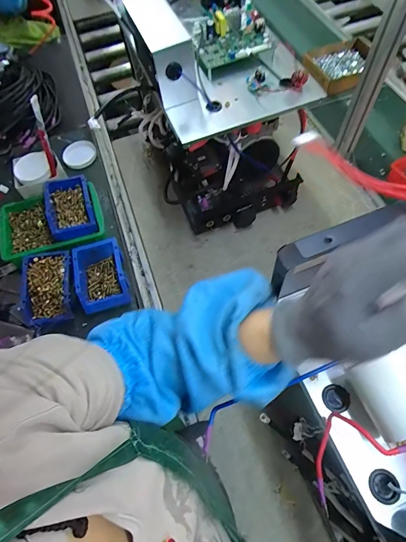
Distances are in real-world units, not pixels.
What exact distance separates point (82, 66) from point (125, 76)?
210 millimetres

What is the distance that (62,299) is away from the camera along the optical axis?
72.0cm

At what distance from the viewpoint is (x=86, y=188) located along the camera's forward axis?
0.837m

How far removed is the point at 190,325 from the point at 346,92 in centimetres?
114.3

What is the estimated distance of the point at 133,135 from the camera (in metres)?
1.095

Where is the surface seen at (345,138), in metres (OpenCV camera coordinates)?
(0.391, -0.362, 0.893)

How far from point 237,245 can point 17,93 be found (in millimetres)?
922

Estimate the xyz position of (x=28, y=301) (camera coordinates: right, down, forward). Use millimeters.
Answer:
(-388, 68, 727)

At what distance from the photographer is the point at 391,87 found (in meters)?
1.154

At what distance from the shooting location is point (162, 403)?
1.040ft

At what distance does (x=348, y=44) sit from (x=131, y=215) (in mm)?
1027

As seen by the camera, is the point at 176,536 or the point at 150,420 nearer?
the point at 176,536

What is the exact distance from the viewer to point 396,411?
30.1 cm

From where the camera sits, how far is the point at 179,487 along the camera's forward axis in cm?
25.1

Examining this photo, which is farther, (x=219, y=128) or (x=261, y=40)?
(x=261, y=40)

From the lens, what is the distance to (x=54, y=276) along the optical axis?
0.731m

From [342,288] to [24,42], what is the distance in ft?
7.140

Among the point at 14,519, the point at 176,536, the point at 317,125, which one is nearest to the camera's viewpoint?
the point at 14,519

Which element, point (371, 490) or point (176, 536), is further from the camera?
point (371, 490)

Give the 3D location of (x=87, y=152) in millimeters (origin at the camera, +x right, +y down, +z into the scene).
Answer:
(-356, -366, 1009)

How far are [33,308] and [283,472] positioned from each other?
610mm

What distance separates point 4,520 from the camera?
16.1 cm

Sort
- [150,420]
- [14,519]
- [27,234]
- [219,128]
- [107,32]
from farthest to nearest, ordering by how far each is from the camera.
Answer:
[107,32] → [27,234] → [219,128] → [150,420] → [14,519]
